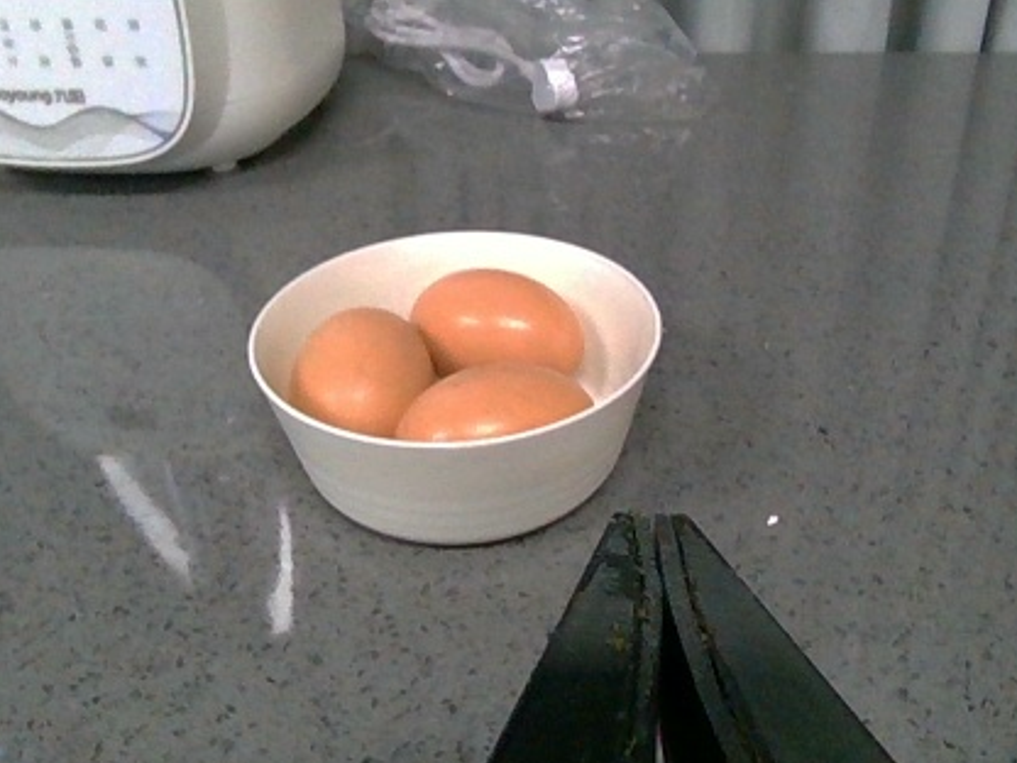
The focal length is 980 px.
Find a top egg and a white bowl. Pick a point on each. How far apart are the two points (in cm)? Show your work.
Top egg: pixel (477, 316), depth: about 30.3 cm
White bowl: pixel (451, 492), depth: about 24.6 cm
Gap across the image: about 4.5 cm
Depth gap = 30.3 - 24.6 = 5.7 cm
Total distance = sqrt(gap across the image^2 + depth gap^2) = sqrt(4.5^2 + 5.7^2) = 7.3 cm
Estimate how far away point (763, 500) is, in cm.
28.6
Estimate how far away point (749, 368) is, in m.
0.345
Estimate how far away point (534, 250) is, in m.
0.325
